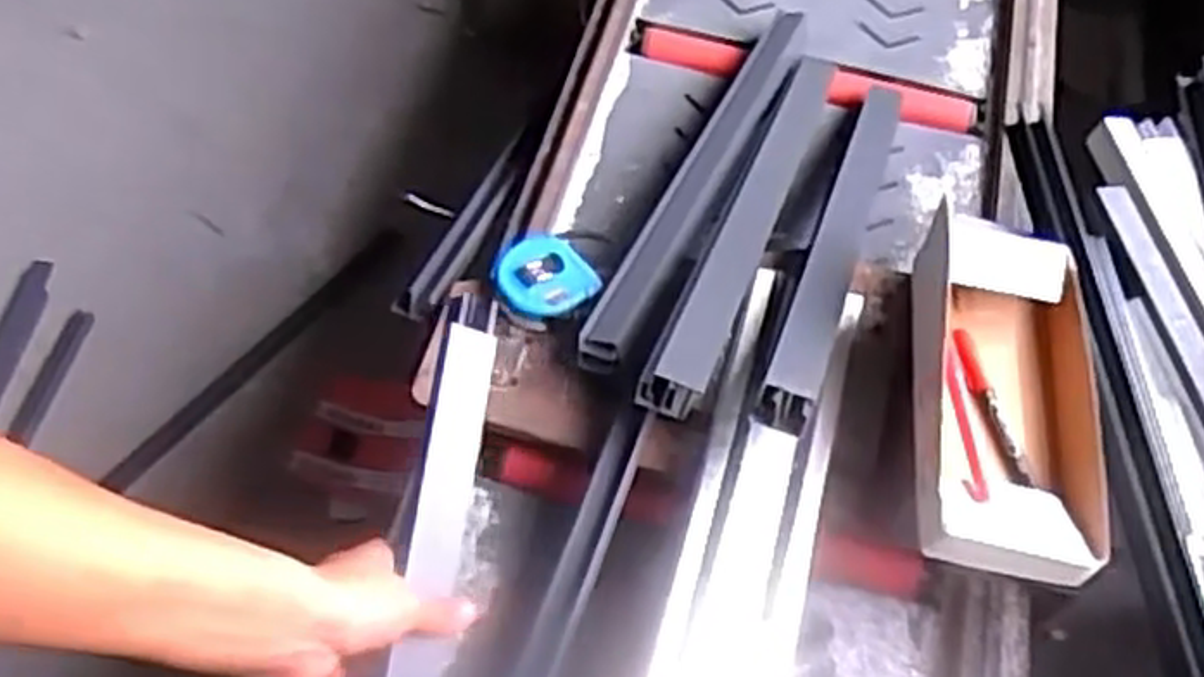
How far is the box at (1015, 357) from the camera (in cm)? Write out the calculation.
Edge pixels: (1003, 226), (1015, 578)
Real size ~ 21.7 cm
Size in the image = sqrt((1015 - 1003)**2 + (578 - 226)**2) = 352 px
Focal length ~ 1160 px
Depth = focal length * real size / size in the image = 1160 * 21.7 / 352 = 71.5 cm
